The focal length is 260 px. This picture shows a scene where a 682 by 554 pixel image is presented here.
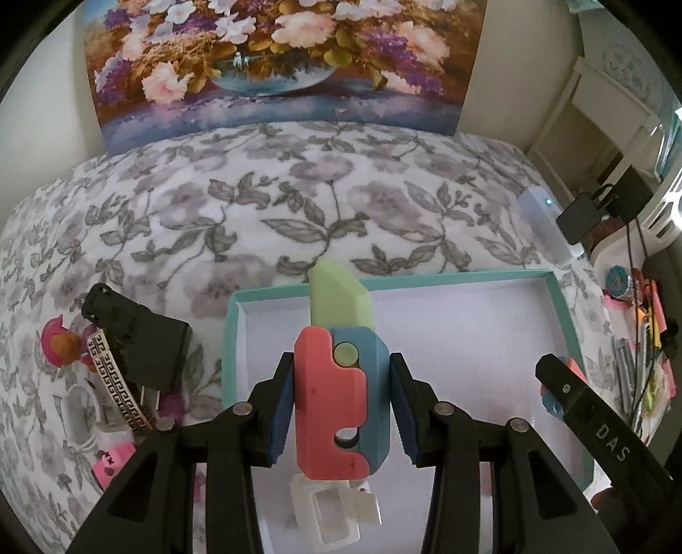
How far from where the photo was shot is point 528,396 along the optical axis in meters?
0.170

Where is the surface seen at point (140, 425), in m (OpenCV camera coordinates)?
(-0.138, 0.093, 0.125)

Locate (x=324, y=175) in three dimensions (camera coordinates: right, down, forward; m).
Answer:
(-0.016, -0.123, 0.255)

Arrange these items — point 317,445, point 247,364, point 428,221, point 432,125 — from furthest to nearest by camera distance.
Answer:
point 432,125, point 428,221, point 247,364, point 317,445

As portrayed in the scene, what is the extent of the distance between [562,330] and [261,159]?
368 millimetres

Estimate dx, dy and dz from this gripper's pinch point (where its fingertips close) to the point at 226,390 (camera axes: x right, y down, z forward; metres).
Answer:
(-0.065, 0.021, 0.002)

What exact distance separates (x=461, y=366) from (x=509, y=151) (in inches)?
16.53

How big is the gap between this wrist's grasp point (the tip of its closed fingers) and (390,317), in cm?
7.1

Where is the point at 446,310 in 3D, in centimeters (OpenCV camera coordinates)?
(8.4, 1.4, 19.5)

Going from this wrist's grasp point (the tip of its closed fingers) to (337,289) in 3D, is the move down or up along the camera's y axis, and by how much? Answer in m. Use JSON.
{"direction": "up", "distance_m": 0.036}

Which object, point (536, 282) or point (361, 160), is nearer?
point (536, 282)

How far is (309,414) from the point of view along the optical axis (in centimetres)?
9.4

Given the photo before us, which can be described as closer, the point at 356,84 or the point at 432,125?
the point at 356,84

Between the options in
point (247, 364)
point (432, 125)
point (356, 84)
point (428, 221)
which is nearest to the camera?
point (247, 364)

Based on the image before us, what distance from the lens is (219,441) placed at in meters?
0.059

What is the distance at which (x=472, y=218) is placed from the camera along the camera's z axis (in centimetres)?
25.2

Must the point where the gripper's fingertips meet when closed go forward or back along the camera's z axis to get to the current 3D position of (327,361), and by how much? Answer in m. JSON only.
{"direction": "back", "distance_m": 0.029}

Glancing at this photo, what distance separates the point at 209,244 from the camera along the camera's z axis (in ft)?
0.676

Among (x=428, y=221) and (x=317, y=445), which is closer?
(x=317, y=445)

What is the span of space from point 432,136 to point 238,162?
278 millimetres

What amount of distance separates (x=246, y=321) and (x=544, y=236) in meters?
0.353

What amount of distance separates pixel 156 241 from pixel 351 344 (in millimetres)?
217

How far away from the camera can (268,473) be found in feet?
0.445

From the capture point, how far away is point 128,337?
0.487 ft

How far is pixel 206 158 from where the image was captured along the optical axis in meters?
0.259

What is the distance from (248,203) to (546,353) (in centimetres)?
32.1

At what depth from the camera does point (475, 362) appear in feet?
0.590
